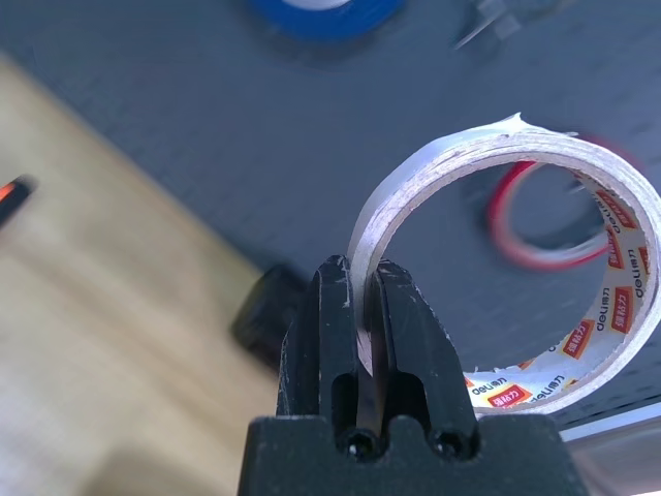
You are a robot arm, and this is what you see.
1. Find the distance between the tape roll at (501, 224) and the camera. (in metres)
approx. 0.276 metres
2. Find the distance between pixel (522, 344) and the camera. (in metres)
approx. 0.340 metres
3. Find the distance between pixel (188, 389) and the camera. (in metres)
approx. 0.253 metres
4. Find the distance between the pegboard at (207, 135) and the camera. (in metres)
approx. 0.296 metres
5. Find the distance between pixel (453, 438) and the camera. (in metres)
approx. 0.065 metres
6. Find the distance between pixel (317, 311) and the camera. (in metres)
approx. 0.093 metres
